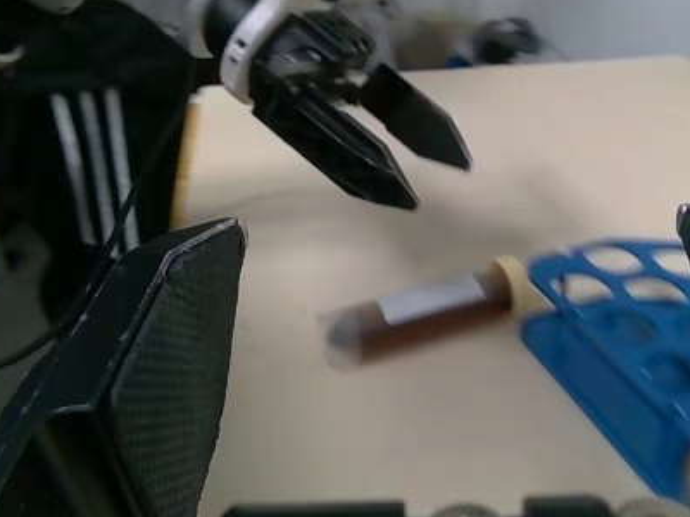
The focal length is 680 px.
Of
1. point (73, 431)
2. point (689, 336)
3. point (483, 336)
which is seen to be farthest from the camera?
point (483, 336)

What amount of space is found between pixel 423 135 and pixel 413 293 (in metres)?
0.084

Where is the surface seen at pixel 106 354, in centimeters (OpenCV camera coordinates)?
(-2.3, 0.9, 6.7)

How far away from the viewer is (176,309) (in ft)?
0.254

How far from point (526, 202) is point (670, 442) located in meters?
0.255

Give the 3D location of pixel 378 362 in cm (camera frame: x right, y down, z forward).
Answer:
(1.8, 5.3, 35.3)

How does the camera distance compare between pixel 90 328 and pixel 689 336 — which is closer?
pixel 90 328

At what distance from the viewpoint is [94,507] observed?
67 millimetres

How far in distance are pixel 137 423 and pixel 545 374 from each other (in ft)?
0.982

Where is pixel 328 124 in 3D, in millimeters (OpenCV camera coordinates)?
(-7, -59, 298)

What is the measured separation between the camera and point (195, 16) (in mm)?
336

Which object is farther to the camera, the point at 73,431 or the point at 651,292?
the point at 651,292

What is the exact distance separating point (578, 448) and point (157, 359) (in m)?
0.267

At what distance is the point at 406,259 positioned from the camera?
0.432 m

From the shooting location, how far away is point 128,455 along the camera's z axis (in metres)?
0.066

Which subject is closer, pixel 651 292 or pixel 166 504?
pixel 166 504

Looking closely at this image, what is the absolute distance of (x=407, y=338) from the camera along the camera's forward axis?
351mm

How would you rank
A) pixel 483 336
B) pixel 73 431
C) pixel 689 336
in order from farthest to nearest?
pixel 483 336 → pixel 689 336 → pixel 73 431

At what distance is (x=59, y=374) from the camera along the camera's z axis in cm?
6.6

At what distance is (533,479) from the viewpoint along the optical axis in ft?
0.937

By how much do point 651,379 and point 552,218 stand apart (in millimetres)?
210

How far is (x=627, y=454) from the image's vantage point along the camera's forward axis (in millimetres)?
284

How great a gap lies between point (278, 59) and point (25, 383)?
0.256 m
